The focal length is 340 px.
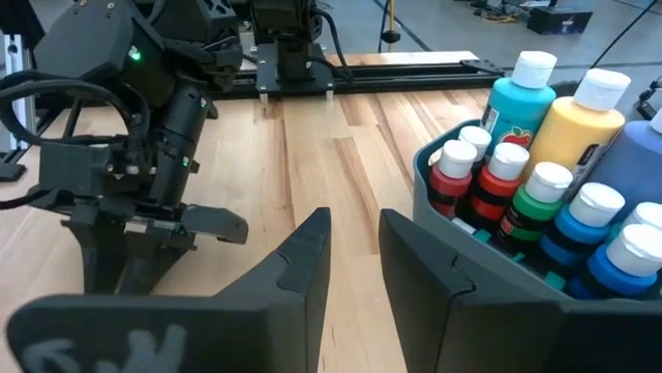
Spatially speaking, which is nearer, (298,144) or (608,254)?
(608,254)

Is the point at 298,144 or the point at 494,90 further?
the point at 298,144

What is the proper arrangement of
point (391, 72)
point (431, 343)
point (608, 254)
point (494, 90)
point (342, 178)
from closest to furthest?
point (431, 343), point (608, 254), point (494, 90), point (342, 178), point (391, 72)

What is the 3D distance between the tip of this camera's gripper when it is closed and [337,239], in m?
0.23

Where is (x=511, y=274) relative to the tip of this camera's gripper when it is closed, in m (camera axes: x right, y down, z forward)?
(0.134, 0.049, 0.152)

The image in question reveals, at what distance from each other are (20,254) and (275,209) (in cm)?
24.1

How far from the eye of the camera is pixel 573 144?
258 millimetres

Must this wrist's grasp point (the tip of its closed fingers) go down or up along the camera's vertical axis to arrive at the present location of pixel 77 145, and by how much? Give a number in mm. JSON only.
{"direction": "up", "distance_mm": 47}

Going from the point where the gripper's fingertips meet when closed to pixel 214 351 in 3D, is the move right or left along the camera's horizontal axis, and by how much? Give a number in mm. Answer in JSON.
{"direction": "left", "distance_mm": 22}

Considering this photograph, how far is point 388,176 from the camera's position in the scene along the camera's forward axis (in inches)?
16.11

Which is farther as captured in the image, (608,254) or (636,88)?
(636,88)

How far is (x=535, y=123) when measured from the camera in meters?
0.28

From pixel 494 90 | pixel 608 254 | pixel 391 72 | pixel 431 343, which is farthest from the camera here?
pixel 391 72

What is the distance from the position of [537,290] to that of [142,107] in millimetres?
325

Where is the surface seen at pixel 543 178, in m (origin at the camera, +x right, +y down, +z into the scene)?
(0.166, -0.007, 0.256)

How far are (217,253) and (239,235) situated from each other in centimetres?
5.7

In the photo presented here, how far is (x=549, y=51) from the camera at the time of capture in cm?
320.6

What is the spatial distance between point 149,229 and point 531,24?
4.61 m

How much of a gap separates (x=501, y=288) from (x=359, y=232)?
0.925 ft

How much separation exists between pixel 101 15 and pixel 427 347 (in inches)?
10.97

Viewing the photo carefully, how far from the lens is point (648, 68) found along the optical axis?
283.0 cm

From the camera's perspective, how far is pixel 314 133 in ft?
1.56

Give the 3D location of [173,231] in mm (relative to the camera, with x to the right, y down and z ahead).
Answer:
(-119, 33, 257)

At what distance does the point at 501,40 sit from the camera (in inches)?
133.37

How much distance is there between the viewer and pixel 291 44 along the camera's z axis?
515mm

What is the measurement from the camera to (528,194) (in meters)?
0.27

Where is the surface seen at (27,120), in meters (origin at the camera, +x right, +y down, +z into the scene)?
(-0.399, -0.089, 0.440)
